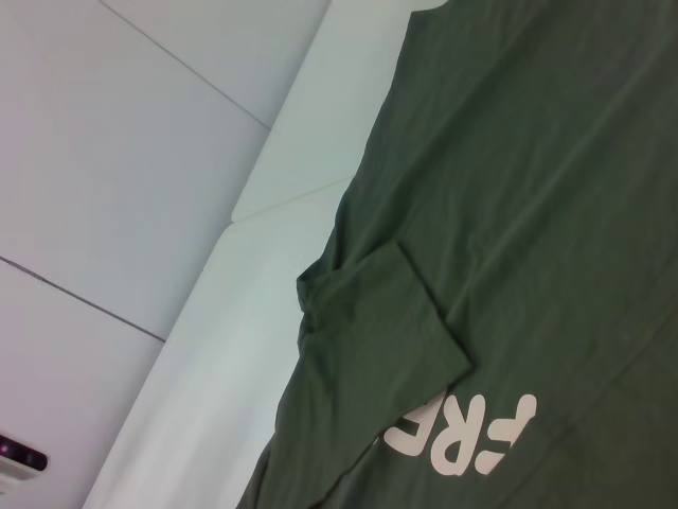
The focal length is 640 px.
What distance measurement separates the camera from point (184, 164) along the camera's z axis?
1.010m

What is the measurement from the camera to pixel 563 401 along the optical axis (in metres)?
0.341

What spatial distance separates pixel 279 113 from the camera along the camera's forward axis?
109.0cm

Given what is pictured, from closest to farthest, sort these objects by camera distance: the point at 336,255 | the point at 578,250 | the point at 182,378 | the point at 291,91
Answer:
the point at 578,250 < the point at 336,255 < the point at 182,378 < the point at 291,91

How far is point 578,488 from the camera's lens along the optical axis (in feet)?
1.011

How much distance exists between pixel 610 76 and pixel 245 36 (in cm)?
77.8

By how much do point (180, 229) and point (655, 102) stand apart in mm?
743

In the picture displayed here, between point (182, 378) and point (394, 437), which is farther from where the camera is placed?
point (182, 378)

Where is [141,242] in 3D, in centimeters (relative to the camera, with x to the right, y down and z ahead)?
(-30.4, -2.2, 95.8)

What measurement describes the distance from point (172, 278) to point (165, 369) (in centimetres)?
15.5

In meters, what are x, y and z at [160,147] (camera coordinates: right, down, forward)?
(-0.285, -0.167, 0.991)

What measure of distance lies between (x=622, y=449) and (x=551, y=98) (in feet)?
0.922

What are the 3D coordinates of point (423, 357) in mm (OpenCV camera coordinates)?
(53, 69, 437)

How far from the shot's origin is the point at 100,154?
938 millimetres

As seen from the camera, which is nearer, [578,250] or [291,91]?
[578,250]

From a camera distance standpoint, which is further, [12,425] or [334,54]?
[334,54]

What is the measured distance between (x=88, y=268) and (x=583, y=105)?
28.04 inches

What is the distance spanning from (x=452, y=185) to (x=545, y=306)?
0.570 feet

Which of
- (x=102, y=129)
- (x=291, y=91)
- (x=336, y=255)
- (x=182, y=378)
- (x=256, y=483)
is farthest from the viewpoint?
(x=291, y=91)

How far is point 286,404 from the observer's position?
0.540 meters

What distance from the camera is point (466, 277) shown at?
1.494 ft

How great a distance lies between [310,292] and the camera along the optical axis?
571mm

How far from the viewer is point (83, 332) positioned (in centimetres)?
90.4
